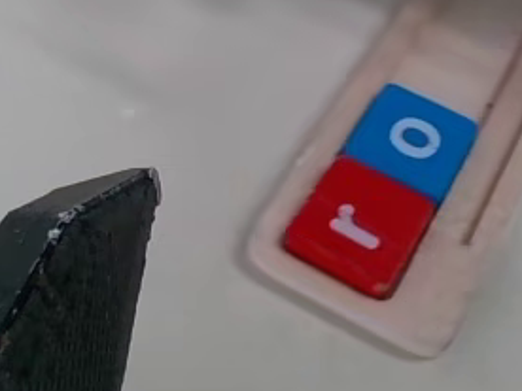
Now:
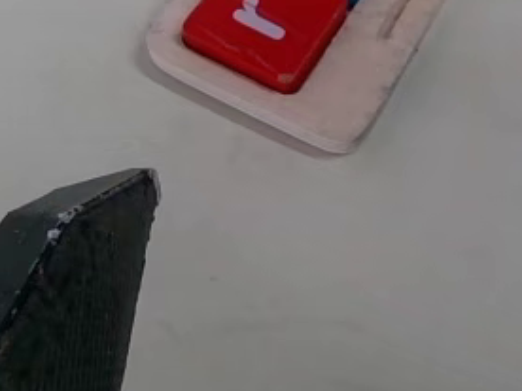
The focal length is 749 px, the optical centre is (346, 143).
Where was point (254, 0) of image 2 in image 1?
[349, 209]
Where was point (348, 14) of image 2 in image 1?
[432, 222]
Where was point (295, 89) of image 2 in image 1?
[388, 296]
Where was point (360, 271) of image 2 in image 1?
out of view
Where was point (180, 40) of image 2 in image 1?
[282, 246]
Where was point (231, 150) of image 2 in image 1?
[330, 354]
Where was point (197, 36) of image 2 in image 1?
[298, 244]
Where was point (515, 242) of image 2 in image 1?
out of view
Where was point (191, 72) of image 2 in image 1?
[292, 277]
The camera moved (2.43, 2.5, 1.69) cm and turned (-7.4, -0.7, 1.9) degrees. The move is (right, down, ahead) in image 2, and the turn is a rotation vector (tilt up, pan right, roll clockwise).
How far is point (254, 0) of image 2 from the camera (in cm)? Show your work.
Match in image 1: (349, 209)
Lens distortion: small
Without the rotation = (349, 209) rotated by (7.4, 0.7, -1.9) degrees = (359, 112)
Parallax in y = 112 - 0 = 112 px
Pixels from centre = 112 - 143 = -31 px
Depth = (focal length * move down - pixels from centre * move ahead) / parallax = (749 * 2.5 - (-31) * 1.69) / 112 = (1872.5 - (-52.39)) / 112 = 1924.89 / 112 = 17.2 cm
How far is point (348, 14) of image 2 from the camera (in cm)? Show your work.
Match in image 1: (432, 222)
Lens distortion: small
Without the rotation = (432, 222) rotated by (7.4, 0.7, -1.9) degrees = (442, 122)
Parallax in y = 122 - 14 = 108 px
Pixels from centre = 122 - 143 = -21 px
Depth = (focal length * move down - pixels from centre * move ahead) / parallax = (749 * 2.5 - (-21) * 1.69) / 108 = (1872.5 - (-35.49)) / 108 = 1907.99 / 108 = 17.7 cm
